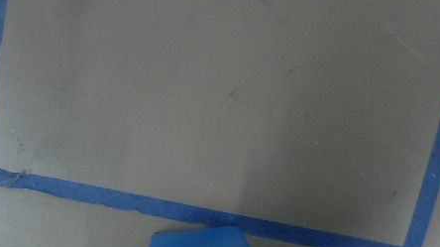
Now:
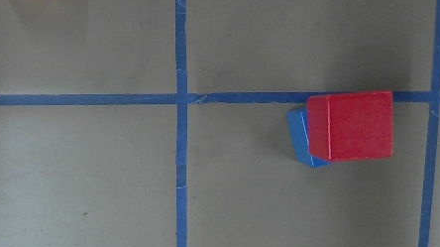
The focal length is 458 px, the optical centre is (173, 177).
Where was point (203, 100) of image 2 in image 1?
[12, 183]
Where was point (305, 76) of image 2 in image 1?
[196, 180]
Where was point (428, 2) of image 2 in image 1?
[433, 97]
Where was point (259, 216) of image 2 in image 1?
out of view
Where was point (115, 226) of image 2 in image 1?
out of view
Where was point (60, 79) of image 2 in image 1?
out of view
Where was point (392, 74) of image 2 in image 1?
[345, 207]
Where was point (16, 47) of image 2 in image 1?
out of view
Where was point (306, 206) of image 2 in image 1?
out of view
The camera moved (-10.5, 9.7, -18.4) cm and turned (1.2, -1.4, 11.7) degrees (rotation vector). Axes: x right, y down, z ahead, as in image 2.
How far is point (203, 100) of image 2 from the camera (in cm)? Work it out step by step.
In image 1: (12, 183)
Lens distortion: small
Corrected for the turn = (12, 183) rotated by (-1.2, 1.4, -11.7) degrees = (30, 224)
Shift in x = 30 - 203 = -173 px
Pixels from centre = 30 - 173 = -143 px
Depth = (focal length · move right - pixels from centre · move ahead) / shift = (458 · (-10.5) - (-143) · (-18.4)) / (-173) = (-4809 - 2631.2) / (-173) = -7440.2 / (-173) = 43.0 cm
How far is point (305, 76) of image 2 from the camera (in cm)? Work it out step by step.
In image 1: (196, 180)
Lens distortion: small
Corrected for the turn = (196, 180) rotated by (-1.2, 1.4, -11.7) degrees = (208, 184)
Shift in y = 184 - 76 = 108 px
Pixels from centre = 184 - 177 = 7 px
Depth = (focal length · move down - pixels from centre · move ahead) / shift = (458 · 9.7 - 7 · (-18.4)) / 108 = (4442.6 - (-128.8)) / 108 = 4571.4 / 108 = 42.3 cm
